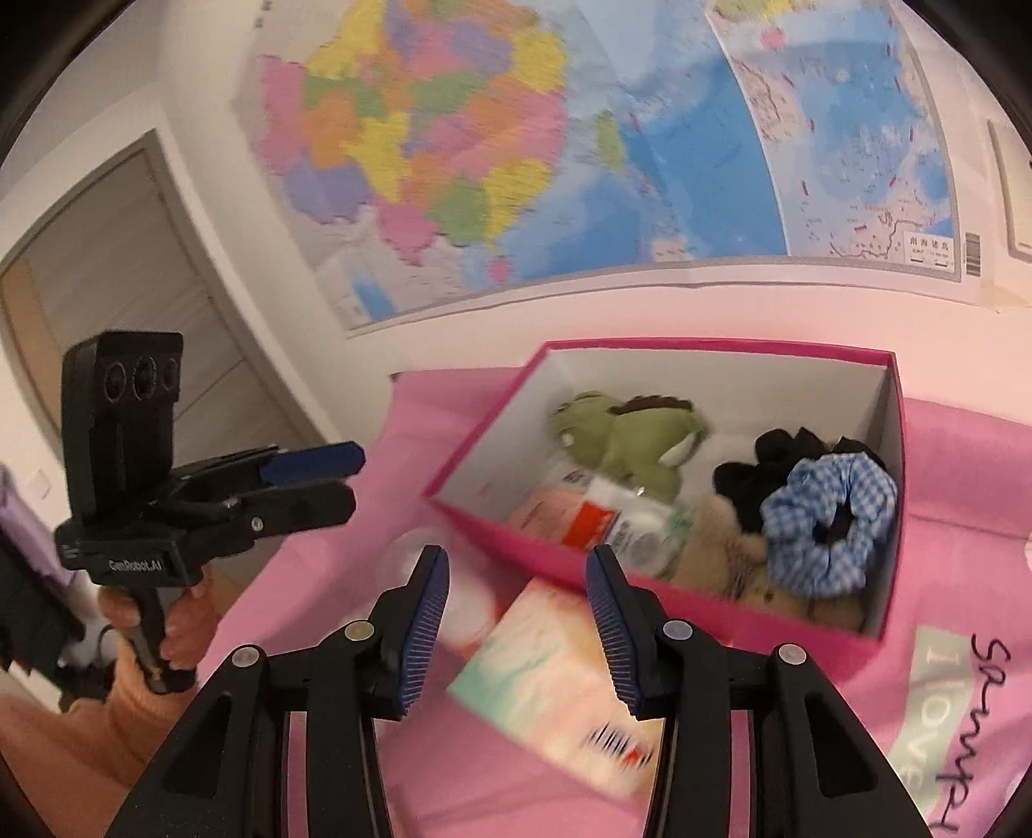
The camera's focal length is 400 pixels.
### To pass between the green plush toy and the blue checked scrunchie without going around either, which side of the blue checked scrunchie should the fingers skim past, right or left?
left

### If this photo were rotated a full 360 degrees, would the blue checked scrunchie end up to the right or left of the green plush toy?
right

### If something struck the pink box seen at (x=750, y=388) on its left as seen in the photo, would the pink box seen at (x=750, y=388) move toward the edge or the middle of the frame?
the edge

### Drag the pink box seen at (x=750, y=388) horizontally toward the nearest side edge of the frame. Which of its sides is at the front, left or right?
right

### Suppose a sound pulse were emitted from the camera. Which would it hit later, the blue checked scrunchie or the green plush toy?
the green plush toy

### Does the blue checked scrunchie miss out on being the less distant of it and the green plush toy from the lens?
no

